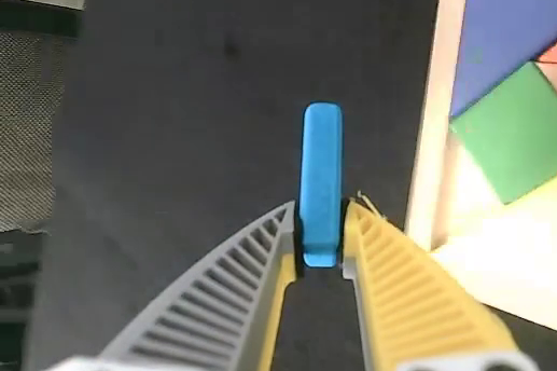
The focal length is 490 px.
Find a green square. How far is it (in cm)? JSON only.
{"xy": [523, 134], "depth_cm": 17.2}
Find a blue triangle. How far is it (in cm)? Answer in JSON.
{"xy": [515, 21], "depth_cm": 17.1}
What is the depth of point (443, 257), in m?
0.191
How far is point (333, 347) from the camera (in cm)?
22.9
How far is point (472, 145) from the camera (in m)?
0.183
